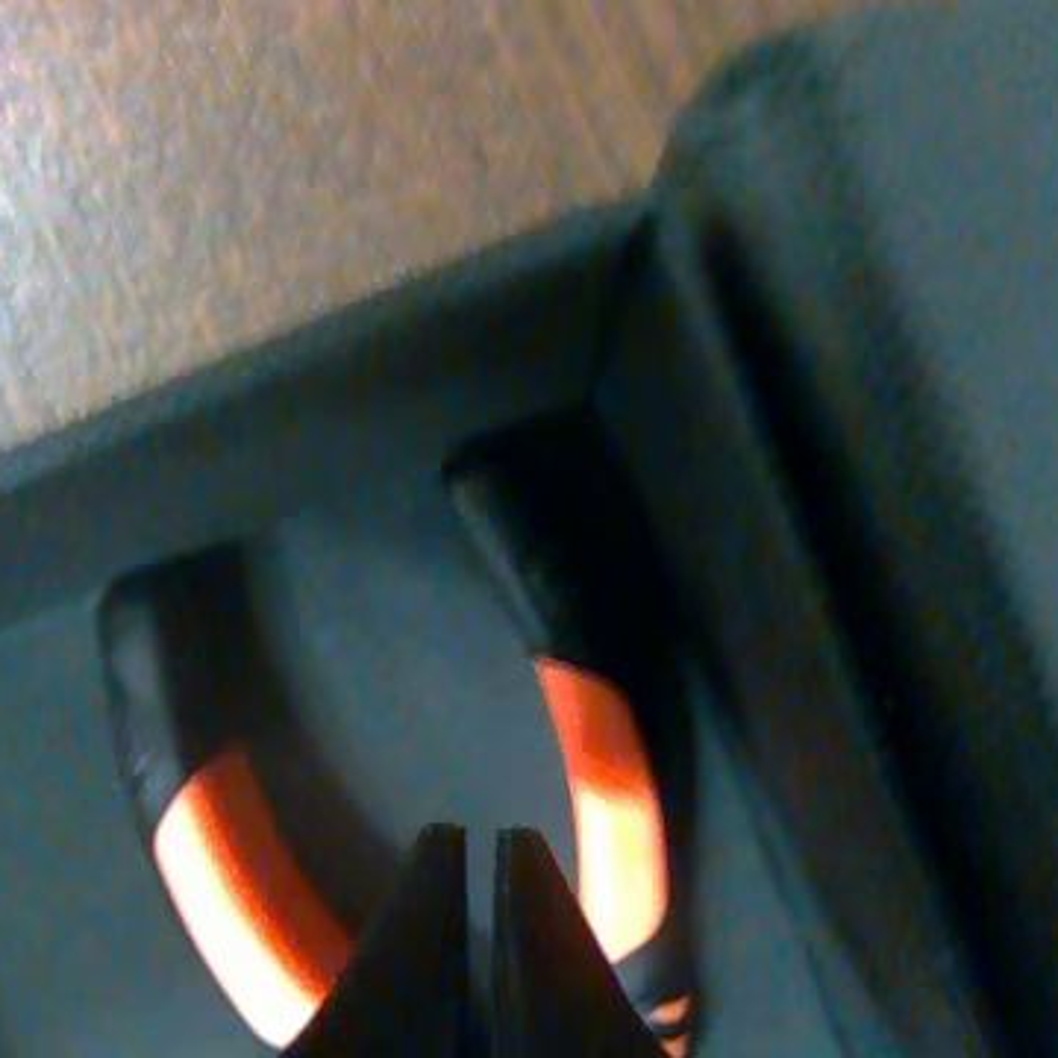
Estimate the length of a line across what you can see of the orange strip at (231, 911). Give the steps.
Real size ≈ 1.6 cm
Edges: (192, 934), (302, 872)
Size in the image = sqrt((302 - 192)^2 + (934 - 872)^2) = 126 px
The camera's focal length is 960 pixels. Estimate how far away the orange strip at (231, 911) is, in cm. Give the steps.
Distance from the camera = focal length * real size / size in the image = 960 * 1.6 / 126 = 12.2 cm
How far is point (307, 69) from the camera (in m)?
0.132
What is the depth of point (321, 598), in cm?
13.4
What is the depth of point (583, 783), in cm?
12.5
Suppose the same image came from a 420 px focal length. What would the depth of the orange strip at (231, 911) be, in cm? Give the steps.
Distance from the camera = focal length * real size / size in the image = 420 * 1.6 / 126 = 5.3 cm
